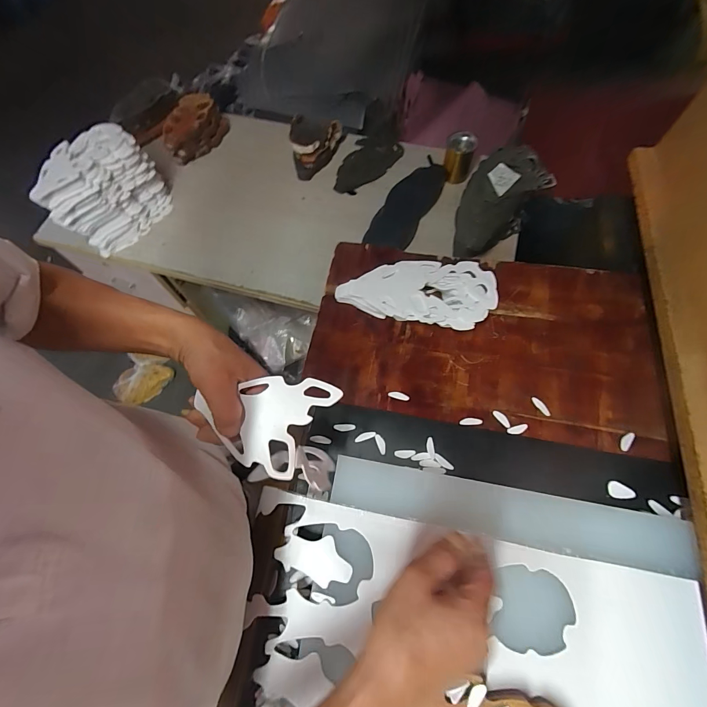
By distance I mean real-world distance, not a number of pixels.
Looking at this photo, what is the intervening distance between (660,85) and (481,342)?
144.3cm

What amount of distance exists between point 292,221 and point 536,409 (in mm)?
720

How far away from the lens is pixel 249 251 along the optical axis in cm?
87.1

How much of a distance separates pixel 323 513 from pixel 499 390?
0.317 meters

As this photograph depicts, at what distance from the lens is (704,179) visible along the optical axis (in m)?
0.482

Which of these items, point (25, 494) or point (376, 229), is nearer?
point (25, 494)

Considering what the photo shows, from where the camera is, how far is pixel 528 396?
53.0cm

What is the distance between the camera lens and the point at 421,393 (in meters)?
0.545

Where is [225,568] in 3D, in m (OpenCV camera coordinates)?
(-0.125, 0.211, 0.342)

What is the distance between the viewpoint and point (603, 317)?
58.0cm

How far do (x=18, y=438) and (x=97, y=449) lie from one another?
0.050m

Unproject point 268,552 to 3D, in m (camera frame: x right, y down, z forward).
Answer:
(-0.108, 0.251, 0.439)

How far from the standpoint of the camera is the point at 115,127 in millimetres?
766

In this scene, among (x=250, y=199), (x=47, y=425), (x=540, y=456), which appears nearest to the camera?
(x=47, y=425)

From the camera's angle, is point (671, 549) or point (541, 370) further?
point (541, 370)

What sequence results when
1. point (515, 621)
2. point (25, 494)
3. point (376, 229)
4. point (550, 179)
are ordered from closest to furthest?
1. point (25, 494)
2. point (515, 621)
3. point (550, 179)
4. point (376, 229)

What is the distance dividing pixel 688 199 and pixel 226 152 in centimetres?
105.0

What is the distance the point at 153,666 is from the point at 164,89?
4.357 ft

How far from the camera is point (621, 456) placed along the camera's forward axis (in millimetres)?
485

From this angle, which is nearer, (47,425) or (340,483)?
(47,425)

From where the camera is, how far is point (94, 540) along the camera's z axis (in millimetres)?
209

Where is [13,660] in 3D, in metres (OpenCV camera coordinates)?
(-0.154, 0.139, 0.157)

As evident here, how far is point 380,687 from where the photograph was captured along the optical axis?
0.771 ft
